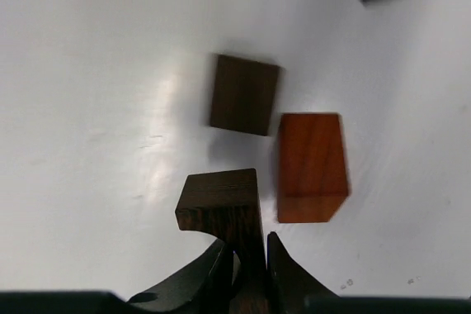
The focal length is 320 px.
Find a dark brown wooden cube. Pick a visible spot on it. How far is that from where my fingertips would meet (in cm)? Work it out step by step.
Where the fingertips would meet: at (249, 237), depth: about 14.9 cm
Dark brown wooden cube: at (244, 88), depth: about 13.3 cm
Ahead = object depth - fingertip depth = 13.3 - 14.9 = -1.6 cm
Right of the fingertips: about -0.2 cm
Down from the fingertips: about -6.3 cm
Total distance = sqrt(ahead^2 + right^2 + down^2) = sqrt((-1.6)^2 + (-0.2)^2 + (-6.3)^2) = 6.5 cm
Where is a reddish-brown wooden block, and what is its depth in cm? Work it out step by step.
Pixel: (314, 187)
Edges: (313, 113), (313, 221)
Size in pixels = 221 - 113 = 108 px
Real size: about 5.1 cm
Depth = focal length * real size / size in pixels = 320 * 5.1 / 108 = 15.1 cm
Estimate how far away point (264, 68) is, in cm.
13.1
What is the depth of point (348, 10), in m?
0.135
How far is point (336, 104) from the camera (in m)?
0.151
